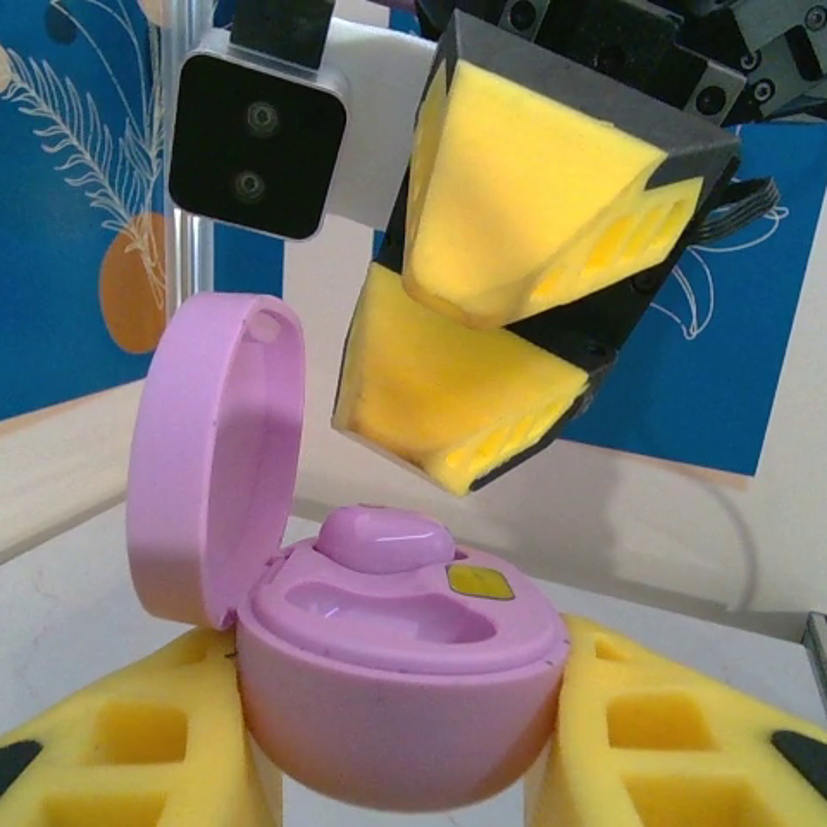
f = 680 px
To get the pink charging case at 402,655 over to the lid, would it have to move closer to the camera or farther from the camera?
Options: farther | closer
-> farther
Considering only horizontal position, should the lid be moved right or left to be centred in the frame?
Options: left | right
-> right
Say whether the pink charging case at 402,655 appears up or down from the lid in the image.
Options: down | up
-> down
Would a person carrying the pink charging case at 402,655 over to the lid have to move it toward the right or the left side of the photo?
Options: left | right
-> left
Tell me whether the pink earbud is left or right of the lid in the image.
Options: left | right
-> right
